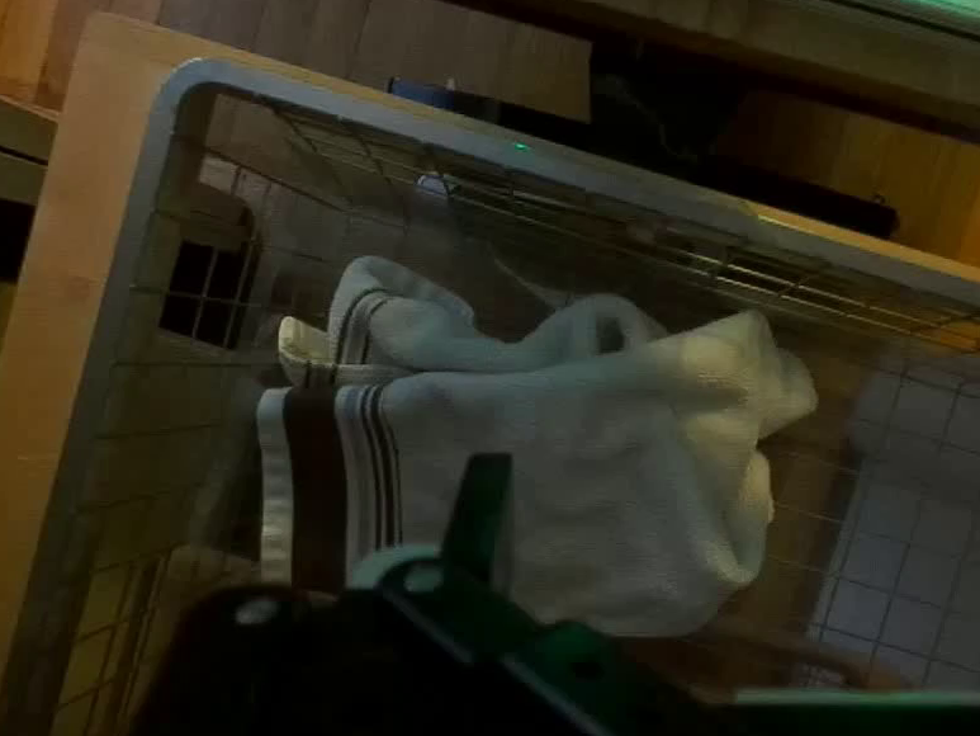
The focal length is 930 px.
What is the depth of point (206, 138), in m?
0.408
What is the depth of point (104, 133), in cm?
38.1
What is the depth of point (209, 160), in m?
0.438
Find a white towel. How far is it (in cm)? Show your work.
Pixel: (629, 409)
Endpoints: (257, 411), (768, 485)
Size in the image = √((768 − 257)² + (485 − 411)²) = 516 px
Real size ≈ 28.9 cm
Distance = focal length × real size ÷ size in the image = 930 × 28.9 ÷ 516 = 52.1 cm
